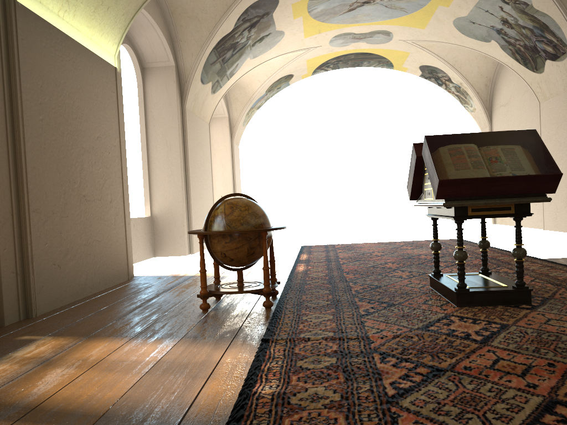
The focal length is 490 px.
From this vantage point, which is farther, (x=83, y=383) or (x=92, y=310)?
(x=92, y=310)

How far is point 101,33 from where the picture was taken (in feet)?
27.7

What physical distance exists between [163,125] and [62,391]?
35.6 ft

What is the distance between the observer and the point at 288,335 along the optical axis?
4.63m

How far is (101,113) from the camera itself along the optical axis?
27.7 ft

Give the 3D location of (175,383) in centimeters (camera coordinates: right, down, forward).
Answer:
(-78, 117, 354)

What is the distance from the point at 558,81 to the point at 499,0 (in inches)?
122

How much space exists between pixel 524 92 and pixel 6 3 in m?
16.7

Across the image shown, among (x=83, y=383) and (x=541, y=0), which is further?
(x=541, y=0)

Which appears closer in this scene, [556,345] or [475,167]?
[556,345]

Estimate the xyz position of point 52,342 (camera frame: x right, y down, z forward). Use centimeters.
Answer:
(-230, 120, 491)

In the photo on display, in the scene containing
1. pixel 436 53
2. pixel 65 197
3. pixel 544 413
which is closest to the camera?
pixel 544 413

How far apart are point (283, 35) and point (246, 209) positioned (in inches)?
475

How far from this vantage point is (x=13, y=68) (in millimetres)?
6070

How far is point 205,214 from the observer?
15721 mm

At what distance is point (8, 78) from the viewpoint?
6.05 m

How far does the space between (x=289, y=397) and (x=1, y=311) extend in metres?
4.27

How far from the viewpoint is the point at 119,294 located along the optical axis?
761 centimetres

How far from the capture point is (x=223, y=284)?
21.5 feet

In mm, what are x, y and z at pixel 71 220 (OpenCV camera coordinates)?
(-3129, -26, 7235)

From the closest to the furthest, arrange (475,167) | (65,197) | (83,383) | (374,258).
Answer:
(83,383) < (475,167) < (65,197) < (374,258)

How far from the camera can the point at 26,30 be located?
634 cm

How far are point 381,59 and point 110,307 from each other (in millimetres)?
18200
